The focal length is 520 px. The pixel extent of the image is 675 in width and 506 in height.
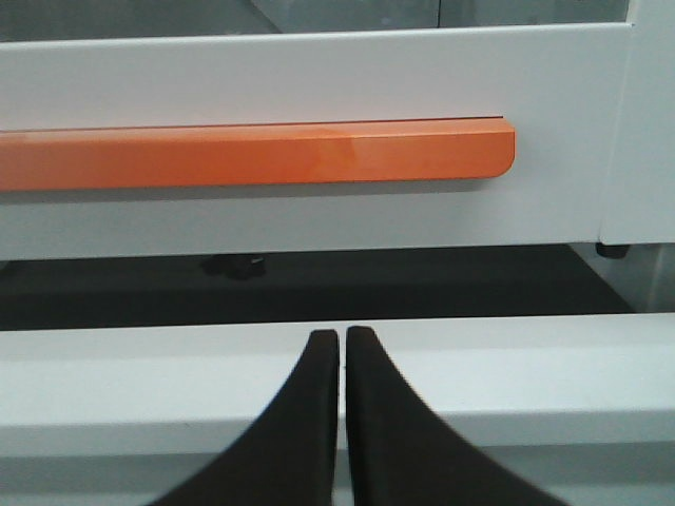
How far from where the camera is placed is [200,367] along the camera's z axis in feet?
0.823

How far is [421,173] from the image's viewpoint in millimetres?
228

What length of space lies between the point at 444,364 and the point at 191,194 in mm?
145

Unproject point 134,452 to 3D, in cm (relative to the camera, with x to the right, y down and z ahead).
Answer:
(-9.1, 9.8, 23.6)

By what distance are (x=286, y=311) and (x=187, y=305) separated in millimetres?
65

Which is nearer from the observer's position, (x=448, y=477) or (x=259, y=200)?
(x=448, y=477)

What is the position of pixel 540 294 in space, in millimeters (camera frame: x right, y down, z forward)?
(132, 39, 340)

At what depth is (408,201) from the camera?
0.825 ft

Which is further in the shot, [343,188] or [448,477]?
[343,188]

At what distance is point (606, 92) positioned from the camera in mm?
231

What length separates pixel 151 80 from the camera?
232 millimetres

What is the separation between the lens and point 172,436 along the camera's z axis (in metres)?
0.232

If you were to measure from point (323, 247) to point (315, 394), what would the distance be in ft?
0.583

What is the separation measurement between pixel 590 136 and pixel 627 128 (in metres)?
0.016

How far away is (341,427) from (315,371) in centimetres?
13.1

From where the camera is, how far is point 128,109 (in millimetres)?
238

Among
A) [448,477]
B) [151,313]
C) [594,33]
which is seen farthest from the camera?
[151,313]

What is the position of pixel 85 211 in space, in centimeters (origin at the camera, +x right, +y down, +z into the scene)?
(-12.1, -1.2, 25.4)

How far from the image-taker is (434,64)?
0.750 ft

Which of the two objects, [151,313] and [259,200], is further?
[151,313]

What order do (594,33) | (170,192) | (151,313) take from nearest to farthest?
(594,33) < (170,192) < (151,313)

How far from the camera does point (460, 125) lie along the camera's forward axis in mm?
229

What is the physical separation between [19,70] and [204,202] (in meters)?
0.096
